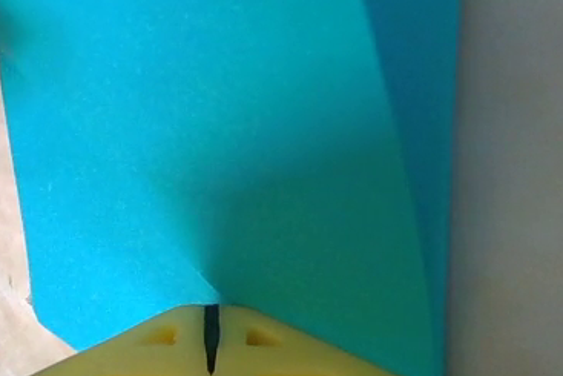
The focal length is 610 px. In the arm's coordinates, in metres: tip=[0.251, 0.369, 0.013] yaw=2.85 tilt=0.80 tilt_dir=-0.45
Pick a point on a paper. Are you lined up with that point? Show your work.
Paper: at (210, 89)
Where the gripper would land, going straight down: (229, 328)
Error right in the picture ≈ -0.001 m
Error up in the picture ≈ 0.039 m
Picture right, in the arm's axes = (cos(yaw), sin(yaw)) = (cos(2.85), sin(2.85)) = (-0.958, 0.287)
Picture up, in the arm's axes = (-sin(yaw), cos(yaw)) = (-0.287, -0.958)
Move = error right × picture right + error up × picture up = -0.001 × (-0.958, 0.287) + 0.039 × (-0.287, -0.958) = (-0.010, -0.038) m
Goal = tip + move = (0.251, 0.369) + (-0.010, -0.038) = (0.241, 0.331) m
Length of the move = √((-0.010)² + (-0.038)²) = 0.039 m
Lined up (within 0.02 m)? 0.039 ≥ 0.02, so no
